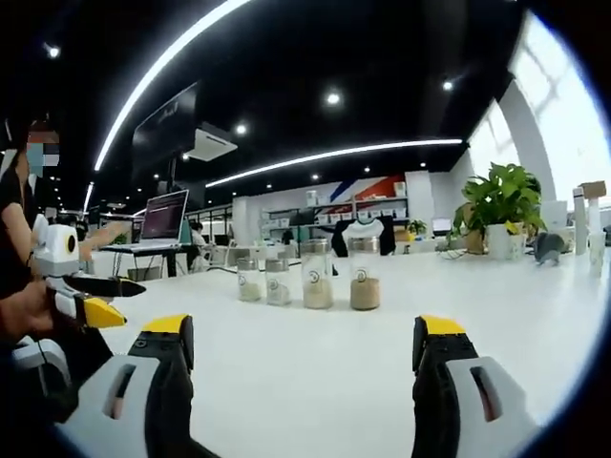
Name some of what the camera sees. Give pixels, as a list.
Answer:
- potted plant [498,208]

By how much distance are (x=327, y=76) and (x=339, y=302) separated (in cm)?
272.8

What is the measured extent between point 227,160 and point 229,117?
5.513ft

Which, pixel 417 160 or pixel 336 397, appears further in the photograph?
pixel 417 160

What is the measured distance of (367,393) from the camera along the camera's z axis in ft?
0.358

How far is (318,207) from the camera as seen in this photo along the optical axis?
5561 millimetres

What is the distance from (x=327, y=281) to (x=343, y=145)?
4267mm

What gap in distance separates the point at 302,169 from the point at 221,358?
548.7cm

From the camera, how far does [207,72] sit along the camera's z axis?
166.3 centimetres

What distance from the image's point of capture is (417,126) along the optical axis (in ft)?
10.228

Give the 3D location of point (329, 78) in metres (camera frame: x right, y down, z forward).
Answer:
(0.339, -1.979, 2.091)

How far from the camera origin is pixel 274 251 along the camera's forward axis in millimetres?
3779

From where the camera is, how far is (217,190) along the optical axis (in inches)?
221.90

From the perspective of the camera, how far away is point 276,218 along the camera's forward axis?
6061 mm

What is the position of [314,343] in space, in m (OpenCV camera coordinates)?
(0.012, 0.133, 0.209)

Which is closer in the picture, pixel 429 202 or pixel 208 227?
pixel 429 202

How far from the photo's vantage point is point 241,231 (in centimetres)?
569.2

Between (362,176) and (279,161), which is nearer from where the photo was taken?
(279,161)
